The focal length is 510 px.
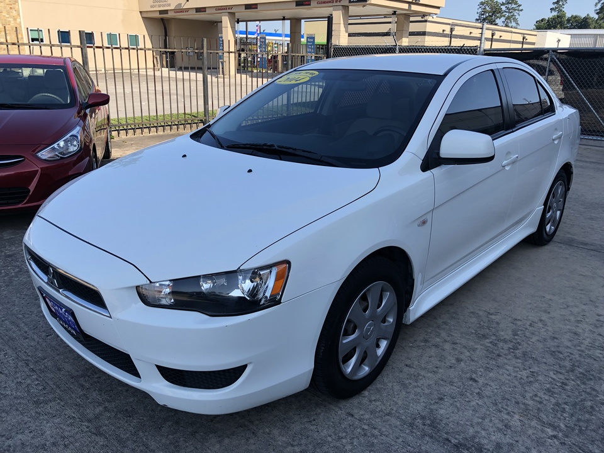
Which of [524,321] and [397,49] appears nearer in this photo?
[524,321]

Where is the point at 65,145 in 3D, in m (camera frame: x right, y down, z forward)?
(-2.28, -0.78, 4.88)

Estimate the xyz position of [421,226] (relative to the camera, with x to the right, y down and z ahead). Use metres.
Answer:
(0.64, 0.00, 2.74)

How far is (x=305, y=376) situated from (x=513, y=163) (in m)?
2.36

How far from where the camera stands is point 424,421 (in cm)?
248

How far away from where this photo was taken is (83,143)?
509 centimetres

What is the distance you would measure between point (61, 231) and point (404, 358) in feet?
6.56

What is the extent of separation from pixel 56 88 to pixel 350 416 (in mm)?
5155

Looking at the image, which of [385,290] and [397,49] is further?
[397,49]

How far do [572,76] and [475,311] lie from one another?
9.11m

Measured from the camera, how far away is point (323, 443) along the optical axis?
2326 millimetres

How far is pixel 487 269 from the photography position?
14.1 feet

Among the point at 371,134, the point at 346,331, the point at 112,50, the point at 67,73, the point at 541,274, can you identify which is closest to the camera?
the point at 346,331

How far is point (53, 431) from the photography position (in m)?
2.36

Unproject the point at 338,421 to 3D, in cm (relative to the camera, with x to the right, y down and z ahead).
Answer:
(18, 95, 247)

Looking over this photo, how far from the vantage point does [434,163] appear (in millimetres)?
2846

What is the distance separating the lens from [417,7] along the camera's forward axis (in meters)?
30.9

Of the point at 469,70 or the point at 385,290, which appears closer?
the point at 385,290

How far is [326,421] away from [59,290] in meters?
1.40

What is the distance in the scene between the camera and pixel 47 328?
3.21 metres

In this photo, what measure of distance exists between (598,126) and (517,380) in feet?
33.0

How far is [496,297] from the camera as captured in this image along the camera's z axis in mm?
3811

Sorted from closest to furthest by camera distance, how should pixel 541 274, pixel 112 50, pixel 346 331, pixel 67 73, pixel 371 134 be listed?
pixel 346 331, pixel 371 134, pixel 541 274, pixel 67 73, pixel 112 50
